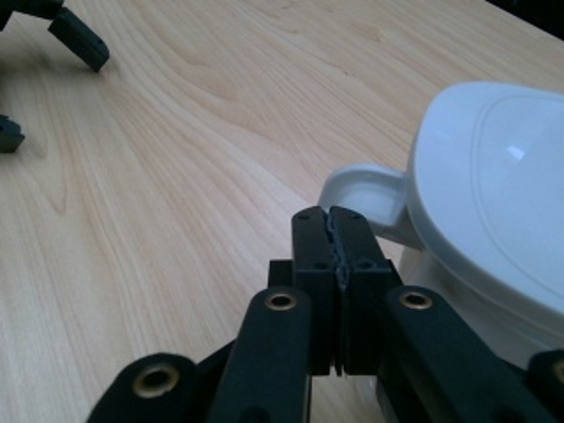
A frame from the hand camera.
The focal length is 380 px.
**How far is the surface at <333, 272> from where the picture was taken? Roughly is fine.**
8 cm.

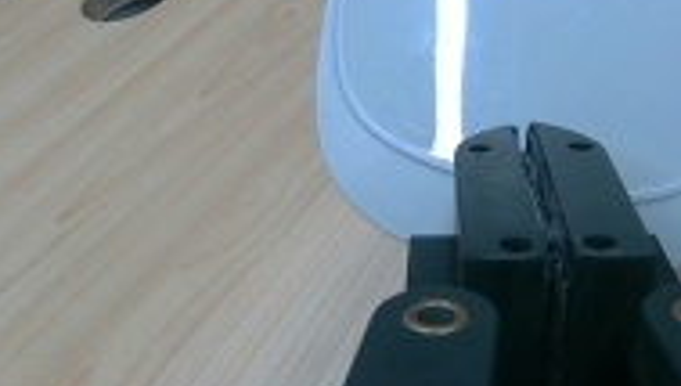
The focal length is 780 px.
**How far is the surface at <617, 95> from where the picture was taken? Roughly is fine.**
11 cm.

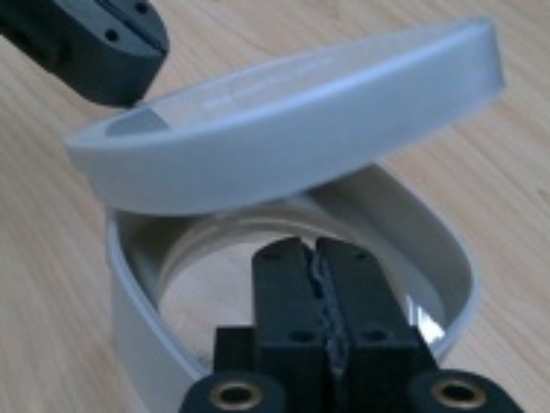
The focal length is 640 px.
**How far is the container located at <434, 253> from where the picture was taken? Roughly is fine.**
17 cm.

